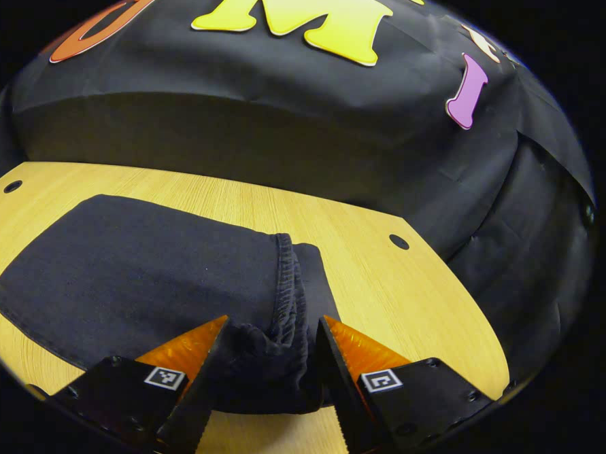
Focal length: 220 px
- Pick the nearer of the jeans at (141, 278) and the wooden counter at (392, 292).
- The jeans, I think.
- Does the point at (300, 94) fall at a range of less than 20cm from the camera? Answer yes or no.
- no
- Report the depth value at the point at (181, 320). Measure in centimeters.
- About 13.3cm from the camera.
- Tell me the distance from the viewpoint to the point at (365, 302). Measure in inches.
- It's roughly 10.3in from the lens.
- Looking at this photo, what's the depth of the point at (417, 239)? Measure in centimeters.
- 49.3cm or so.
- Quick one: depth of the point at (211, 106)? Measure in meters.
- Estimated at 0.289m.
